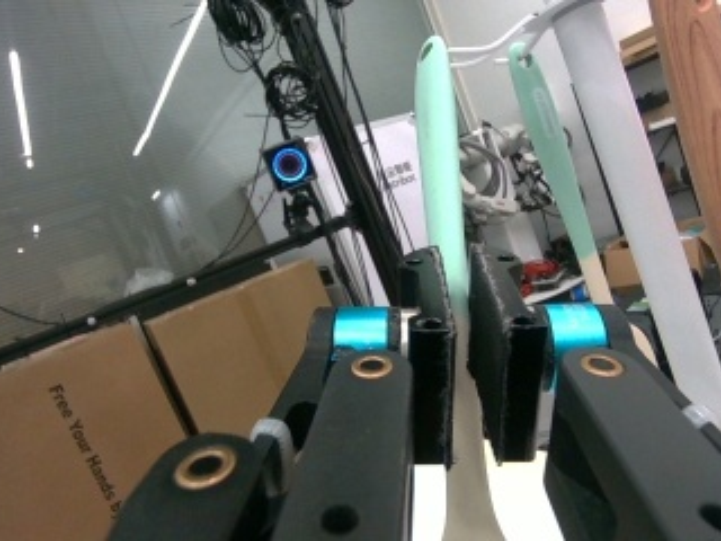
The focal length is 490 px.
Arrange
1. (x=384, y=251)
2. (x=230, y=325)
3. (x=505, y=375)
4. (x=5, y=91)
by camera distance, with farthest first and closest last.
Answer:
(x=5, y=91)
(x=230, y=325)
(x=384, y=251)
(x=505, y=375)

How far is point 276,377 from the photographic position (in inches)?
85.02

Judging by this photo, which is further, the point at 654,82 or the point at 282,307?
the point at 654,82

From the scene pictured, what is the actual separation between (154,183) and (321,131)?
1449 mm

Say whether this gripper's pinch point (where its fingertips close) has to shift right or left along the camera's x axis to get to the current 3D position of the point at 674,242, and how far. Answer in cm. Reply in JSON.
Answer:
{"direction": "right", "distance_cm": 11.3}

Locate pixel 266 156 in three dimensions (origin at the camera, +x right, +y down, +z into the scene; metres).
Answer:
(-0.256, -0.319, 1.401)

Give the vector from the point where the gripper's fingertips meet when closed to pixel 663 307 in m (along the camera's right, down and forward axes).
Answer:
(0.111, 0.010, 0.089)

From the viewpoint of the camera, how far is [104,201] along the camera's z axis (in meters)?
2.586

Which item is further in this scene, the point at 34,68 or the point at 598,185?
the point at 598,185

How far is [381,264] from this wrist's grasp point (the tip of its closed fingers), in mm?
1563

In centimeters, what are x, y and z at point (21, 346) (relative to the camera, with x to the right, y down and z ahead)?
(-77.5, 17.4, 120.1)

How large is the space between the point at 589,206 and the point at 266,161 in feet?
8.272

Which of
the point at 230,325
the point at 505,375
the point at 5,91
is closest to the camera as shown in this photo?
the point at 505,375

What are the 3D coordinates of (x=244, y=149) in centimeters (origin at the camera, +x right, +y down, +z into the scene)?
(-66.6, -70.4, 293.3)

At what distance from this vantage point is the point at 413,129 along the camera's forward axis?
259.2cm

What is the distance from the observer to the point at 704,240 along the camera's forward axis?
2125 mm

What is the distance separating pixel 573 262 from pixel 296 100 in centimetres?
218.7

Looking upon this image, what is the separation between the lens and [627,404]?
5.5 centimetres

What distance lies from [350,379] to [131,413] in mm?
2086

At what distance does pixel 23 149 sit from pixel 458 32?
271.6cm

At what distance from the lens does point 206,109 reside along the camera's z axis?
9.329 ft

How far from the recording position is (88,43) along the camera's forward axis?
262.1 cm

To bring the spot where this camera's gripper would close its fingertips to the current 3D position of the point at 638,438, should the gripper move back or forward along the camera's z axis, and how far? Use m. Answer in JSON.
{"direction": "back", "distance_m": 0.061}

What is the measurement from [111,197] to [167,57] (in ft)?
2.759

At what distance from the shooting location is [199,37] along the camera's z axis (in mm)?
2862

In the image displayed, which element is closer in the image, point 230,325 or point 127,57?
point 230,325

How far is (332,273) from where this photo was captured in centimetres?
251.6
